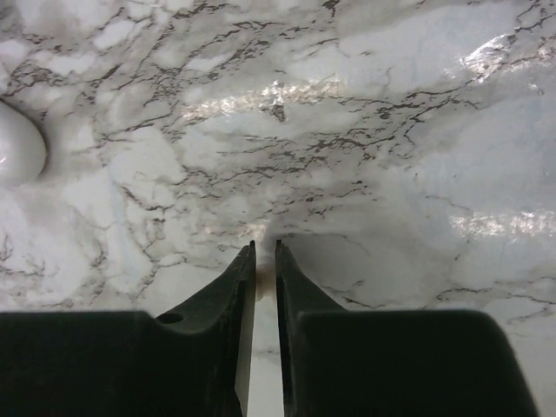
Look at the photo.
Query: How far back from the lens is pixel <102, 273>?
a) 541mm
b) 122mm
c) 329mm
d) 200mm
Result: d
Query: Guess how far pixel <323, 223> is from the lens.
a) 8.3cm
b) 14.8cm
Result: b
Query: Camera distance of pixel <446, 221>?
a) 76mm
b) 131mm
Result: b
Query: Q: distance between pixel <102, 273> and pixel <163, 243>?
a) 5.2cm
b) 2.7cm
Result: a
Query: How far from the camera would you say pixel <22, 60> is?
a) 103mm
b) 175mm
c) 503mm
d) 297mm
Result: b
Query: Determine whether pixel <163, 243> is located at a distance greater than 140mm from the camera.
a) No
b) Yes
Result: b
